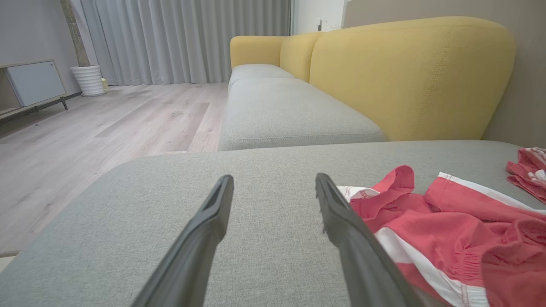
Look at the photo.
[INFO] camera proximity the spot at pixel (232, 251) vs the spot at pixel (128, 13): the spot at pixel (232, 251)
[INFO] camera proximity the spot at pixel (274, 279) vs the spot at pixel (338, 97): the spot at pixel (274, 279)
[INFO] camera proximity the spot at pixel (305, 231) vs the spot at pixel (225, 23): the spot at pixel (305, 231)
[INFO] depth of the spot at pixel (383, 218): 23 cm
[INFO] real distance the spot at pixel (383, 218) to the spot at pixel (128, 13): 421 cm
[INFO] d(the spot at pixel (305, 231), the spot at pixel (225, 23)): 380 cm
